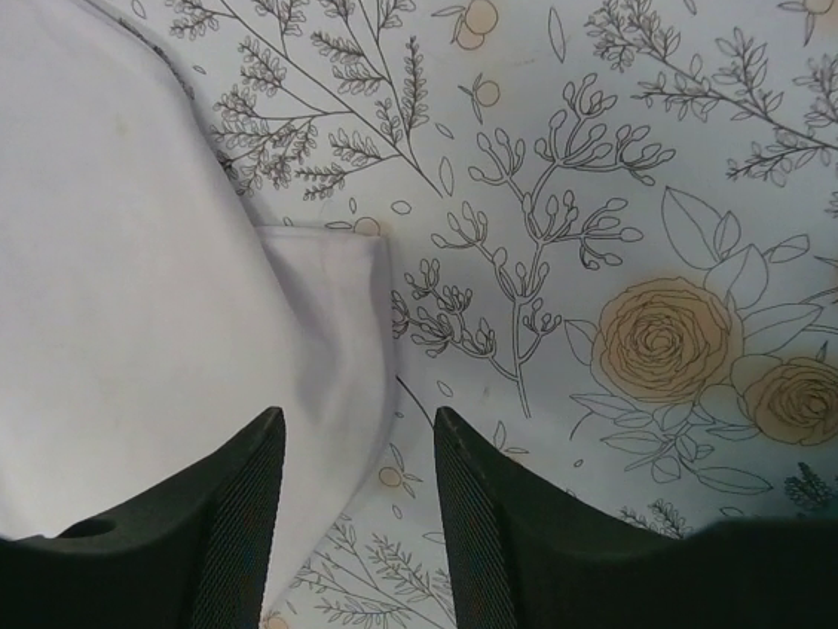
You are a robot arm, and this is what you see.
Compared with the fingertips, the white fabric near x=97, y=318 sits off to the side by 10.7 cm left.
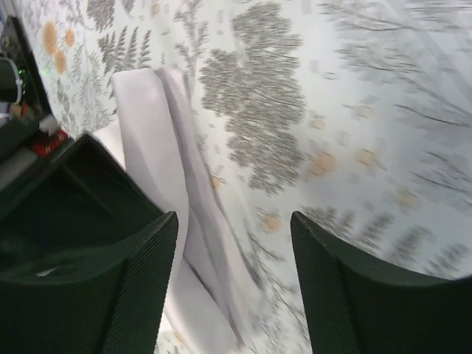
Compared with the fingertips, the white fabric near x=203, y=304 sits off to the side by 2.6 cm left.
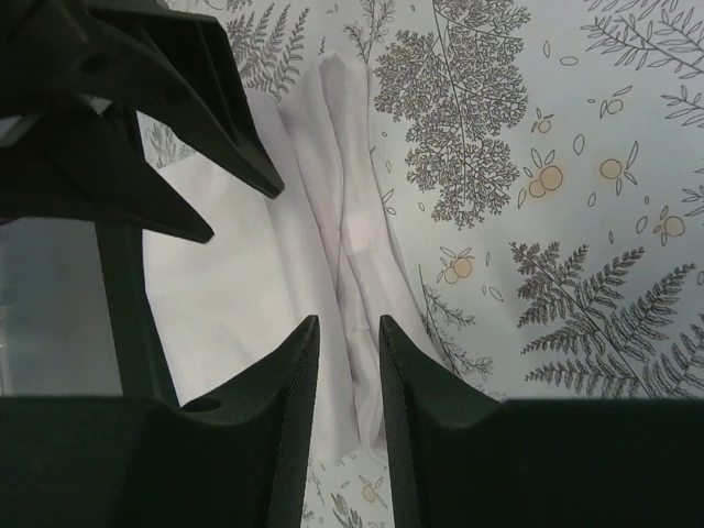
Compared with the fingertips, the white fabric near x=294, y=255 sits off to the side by 3.3 cm left.
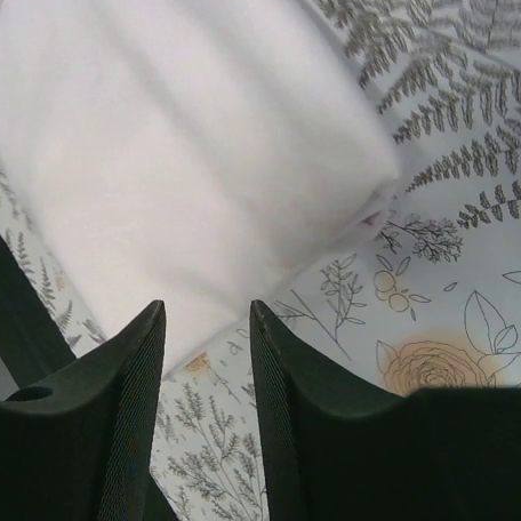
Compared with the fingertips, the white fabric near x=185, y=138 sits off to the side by 1.0 cm left.
